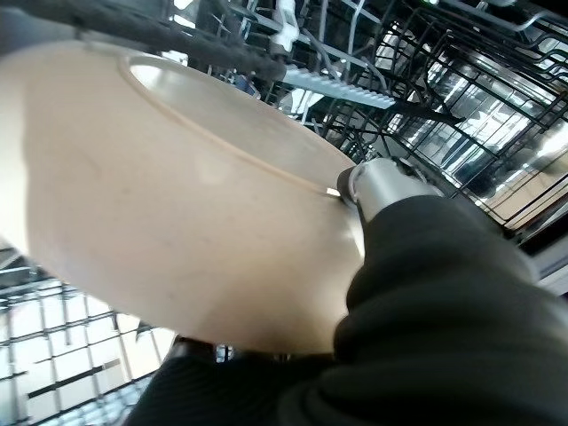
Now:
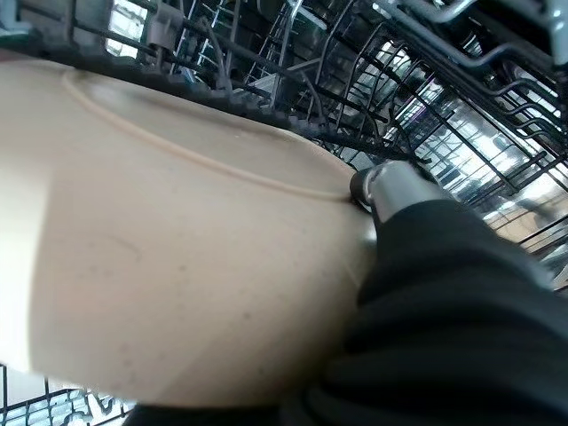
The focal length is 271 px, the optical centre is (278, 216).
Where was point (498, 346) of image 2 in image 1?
on the gripper
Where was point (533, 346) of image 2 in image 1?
on the gripper
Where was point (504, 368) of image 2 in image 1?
on the gripper
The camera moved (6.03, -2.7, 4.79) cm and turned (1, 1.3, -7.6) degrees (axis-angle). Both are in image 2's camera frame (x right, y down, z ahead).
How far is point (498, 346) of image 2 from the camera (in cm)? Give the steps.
Same point in image 1: it moves with the camera, so can't triangulate
Depth: about 4.1 cm
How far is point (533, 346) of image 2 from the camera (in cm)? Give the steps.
Same point in image 1: it moves with the camera, so can't triangulate
Depth: about 4.0 cm
